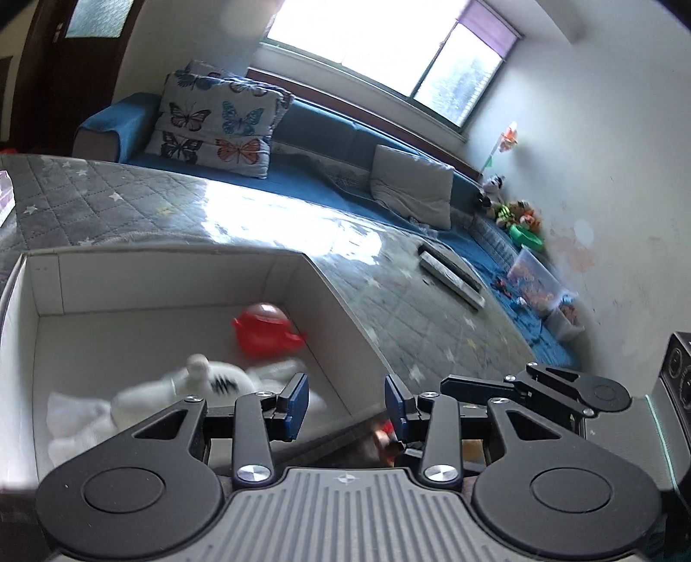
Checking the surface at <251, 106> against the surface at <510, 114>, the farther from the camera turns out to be the surface at <510, 114>.
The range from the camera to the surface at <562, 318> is 1.6 meters.
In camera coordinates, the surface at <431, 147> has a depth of 2.3 meters.
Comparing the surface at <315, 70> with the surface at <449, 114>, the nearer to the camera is the surface at <315, 70>.
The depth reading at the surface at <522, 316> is 1.6 meters.
